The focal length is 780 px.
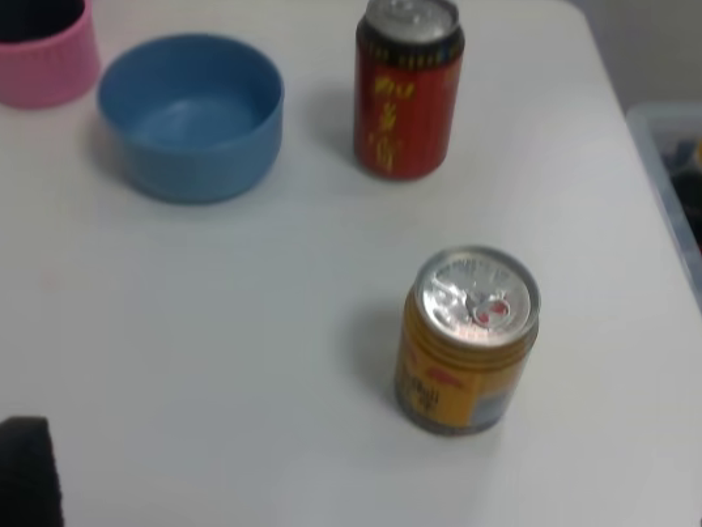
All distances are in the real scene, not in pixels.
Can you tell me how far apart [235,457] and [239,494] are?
0.020 meters

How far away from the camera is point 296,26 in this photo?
25.00 inches

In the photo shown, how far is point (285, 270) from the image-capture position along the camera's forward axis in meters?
0.484

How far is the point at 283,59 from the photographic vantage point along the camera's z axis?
60.9 cm

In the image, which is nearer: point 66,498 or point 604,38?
point 66,498

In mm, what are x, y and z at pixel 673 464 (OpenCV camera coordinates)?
(169, 105, 410)

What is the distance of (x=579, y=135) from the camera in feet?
1.872

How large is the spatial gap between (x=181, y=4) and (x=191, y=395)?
14.09 inches

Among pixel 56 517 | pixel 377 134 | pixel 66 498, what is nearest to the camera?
pixel 56 517

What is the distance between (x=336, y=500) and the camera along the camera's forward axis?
0.394 m

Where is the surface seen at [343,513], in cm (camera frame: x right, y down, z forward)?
(-0.4, 12.3, 38.9)

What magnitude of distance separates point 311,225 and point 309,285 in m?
0.048

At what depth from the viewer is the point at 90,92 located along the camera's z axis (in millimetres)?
574

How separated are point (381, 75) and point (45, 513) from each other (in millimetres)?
394

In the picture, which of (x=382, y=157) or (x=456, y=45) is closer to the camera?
(x=456, y=45)

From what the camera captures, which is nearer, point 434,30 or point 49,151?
point 434,30

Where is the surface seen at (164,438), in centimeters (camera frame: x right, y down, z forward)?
(-9.7, 9.1, 41.2)

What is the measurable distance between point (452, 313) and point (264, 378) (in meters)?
0.127

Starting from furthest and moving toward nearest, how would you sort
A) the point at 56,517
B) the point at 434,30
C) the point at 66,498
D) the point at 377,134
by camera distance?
the point at 377,134 > the point at 434,30 > the point at 66,498 > the point at 56,517

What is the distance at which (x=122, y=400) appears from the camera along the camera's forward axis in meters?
0.425

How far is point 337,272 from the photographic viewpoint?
1.590ft

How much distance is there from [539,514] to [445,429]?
0.062 metres

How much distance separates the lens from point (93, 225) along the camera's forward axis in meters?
0.500
